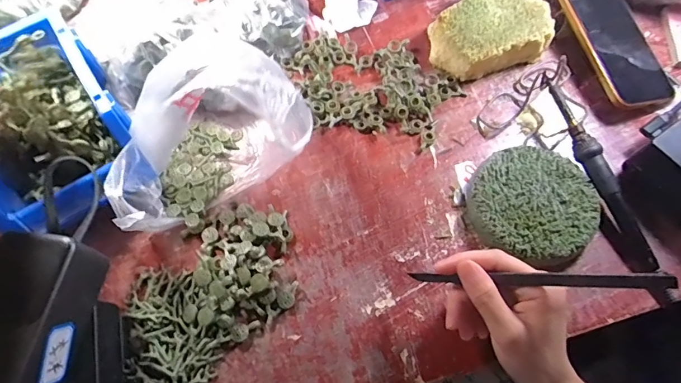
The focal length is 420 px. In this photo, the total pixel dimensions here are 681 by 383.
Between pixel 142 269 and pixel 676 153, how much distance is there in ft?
1.49

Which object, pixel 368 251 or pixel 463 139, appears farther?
pixel 463 139

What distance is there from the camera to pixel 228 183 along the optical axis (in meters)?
0.40

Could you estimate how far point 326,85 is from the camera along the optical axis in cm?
42.8

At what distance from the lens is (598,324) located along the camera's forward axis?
1.108 ft

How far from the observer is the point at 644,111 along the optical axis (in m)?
0.41

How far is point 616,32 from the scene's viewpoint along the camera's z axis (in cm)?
47.4

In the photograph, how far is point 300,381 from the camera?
325 millimetres

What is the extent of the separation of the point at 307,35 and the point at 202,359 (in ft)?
1.12

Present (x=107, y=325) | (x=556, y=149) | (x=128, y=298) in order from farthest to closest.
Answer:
(x=556, y=149) > (x=128, y=298) > (x=107, y=325)

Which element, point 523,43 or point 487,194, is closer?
point 487,194

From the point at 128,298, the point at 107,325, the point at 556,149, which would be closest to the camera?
the point at 107,325

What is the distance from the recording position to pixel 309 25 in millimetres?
469

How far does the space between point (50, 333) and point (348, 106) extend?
301 mm

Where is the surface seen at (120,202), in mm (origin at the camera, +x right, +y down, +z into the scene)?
(-167, 9, 319)

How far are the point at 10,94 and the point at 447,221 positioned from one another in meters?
0.38

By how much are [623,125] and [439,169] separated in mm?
187

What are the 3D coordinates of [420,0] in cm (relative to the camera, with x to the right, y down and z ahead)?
(9.2, -21.9, 48.3)

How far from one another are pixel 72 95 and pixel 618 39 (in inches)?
22.71

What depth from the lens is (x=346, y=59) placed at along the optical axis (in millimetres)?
449

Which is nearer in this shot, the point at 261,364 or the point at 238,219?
the point at 261,364

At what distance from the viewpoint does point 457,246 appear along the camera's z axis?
0.37 m

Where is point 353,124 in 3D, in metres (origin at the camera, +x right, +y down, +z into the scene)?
(0.012, -0.066, 0.416)
